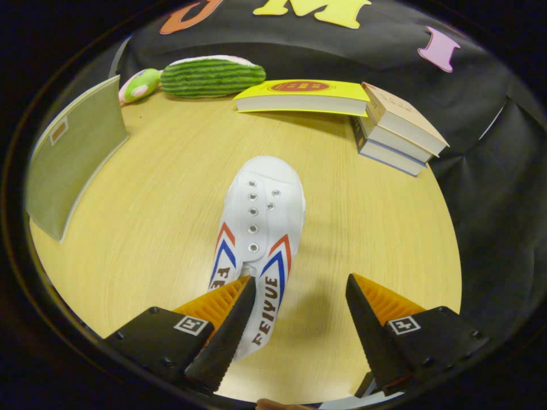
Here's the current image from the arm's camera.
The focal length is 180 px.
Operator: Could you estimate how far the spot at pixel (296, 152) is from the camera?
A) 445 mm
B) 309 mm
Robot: B) 309 mm
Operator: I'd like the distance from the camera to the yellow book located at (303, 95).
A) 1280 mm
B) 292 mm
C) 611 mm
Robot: B) 292 mm
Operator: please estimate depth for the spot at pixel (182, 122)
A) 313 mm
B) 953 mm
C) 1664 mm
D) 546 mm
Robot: A) 313 mm
